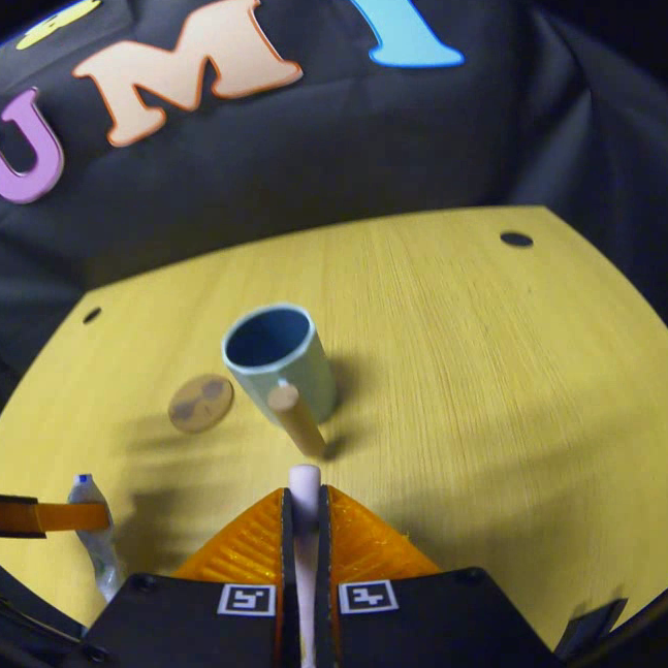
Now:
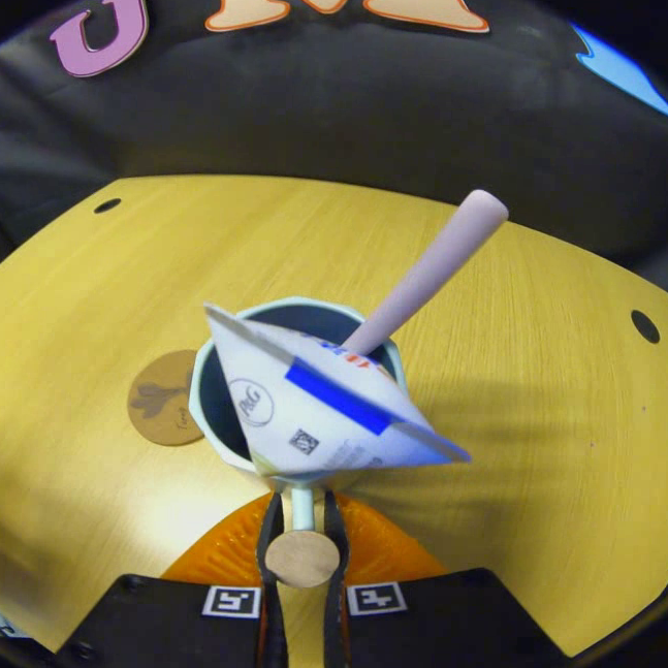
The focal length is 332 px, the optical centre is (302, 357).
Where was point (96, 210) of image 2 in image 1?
[84, 321]
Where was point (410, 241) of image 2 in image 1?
[317, 265]
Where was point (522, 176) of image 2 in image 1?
[377, 181]
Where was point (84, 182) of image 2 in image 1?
[59, 302]
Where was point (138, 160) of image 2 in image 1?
[98, 271]
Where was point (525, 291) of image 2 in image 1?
[404, 262]
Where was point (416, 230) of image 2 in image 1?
[319, 255]
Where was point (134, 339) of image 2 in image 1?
[162, 384]
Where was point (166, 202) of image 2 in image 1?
[139, 297]
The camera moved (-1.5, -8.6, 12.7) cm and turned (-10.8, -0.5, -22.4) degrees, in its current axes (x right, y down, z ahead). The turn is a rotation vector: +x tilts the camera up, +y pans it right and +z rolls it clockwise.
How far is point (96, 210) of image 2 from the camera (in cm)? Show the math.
Match in image 1: (84, 321)
Lens distortion: too large to triangulate
Depth ≈ 46.5 cm
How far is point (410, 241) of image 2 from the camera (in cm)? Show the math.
Match in image 1: (317, 265)
Lens distortion: too large to triangulate
Depth ≈ 33.0 cm
